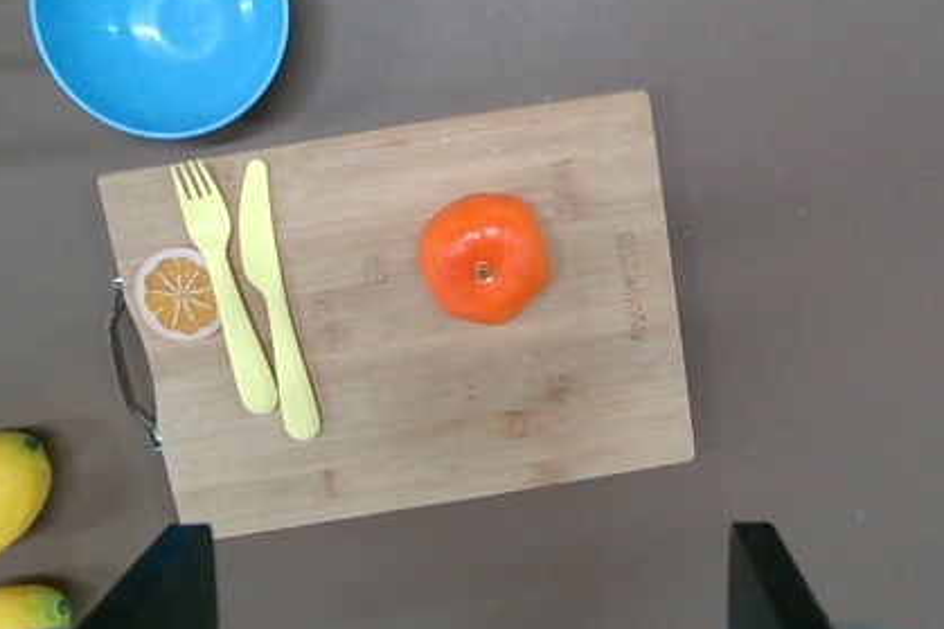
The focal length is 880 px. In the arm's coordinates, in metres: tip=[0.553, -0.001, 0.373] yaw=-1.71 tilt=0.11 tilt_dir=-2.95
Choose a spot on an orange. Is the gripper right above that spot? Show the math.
Orange: pixel (483, 258)
Spot straight below the gripper: (489, 217)
Error right in the picture ≈ -0.004 m
Error up in the picture ≈ -0.021 m
Picture right, in the arm's axes = (cos(yaw), sin(yaw)) = (cos(-1.71), sin(-1.71)) = (-0.139, -0.990)
Picture up, in the arm's axes = (-sin(yaw), cos(yaw)) = (0.990, -0.139)
Move = error right × picture right + error up × picture up = -0.004 × (-0.139, -0.990) + (-0.021) × (0.990, -0.139) = (-0.020, 0.007) m
New position = tip + move = (0.553, -0.001) + (-0.020, 0.007) = (0.533, 0.006) m
Distance to move = √((-0.020)² + 0.007²) = 0.021 m
Lined up (within 0.02 m)? 0.021 ≥ 0.02, so no
